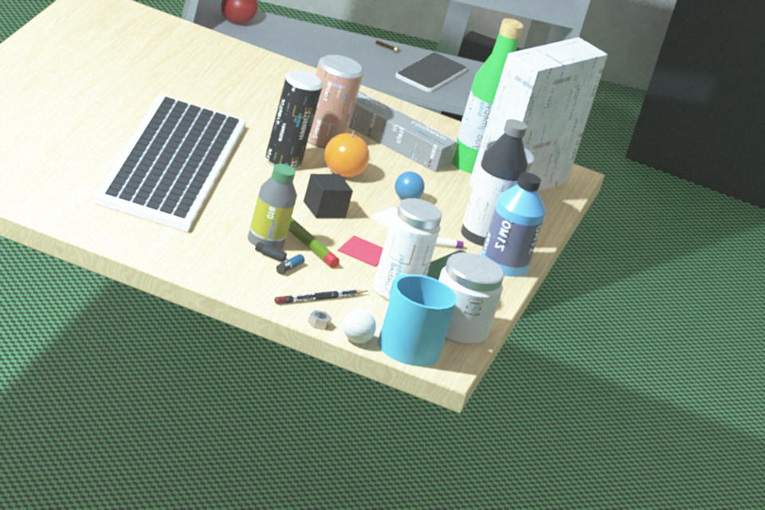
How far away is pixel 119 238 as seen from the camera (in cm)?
376.1

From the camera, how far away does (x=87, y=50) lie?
4.235 m

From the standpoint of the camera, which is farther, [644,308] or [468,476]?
[644,308]

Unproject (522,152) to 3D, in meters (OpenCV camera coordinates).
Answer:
(0.191, -0.140, 3.958)

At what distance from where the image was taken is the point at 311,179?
3.960 m

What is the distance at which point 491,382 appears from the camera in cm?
508.2

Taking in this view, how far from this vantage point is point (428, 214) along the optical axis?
3.752m

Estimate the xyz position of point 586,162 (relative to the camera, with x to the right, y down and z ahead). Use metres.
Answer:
(0.421, -0.192, 5.988)

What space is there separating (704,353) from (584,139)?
0.841m

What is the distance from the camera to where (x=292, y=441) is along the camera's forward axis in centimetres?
474.4

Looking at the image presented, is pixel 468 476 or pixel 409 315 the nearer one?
pixel 409 315

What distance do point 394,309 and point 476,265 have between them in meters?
0.148

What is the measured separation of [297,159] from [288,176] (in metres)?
0.257

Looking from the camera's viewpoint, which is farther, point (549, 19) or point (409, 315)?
point (549, 19)

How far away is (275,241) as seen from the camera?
3831 mm

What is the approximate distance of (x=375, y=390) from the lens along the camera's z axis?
4.957 m

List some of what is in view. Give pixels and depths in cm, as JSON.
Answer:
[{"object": "jar", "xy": [408, 243], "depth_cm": 375.0}, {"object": "pencil", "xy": [318, 296], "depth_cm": 374.5}]

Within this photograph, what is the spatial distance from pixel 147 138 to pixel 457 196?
0.456 meters
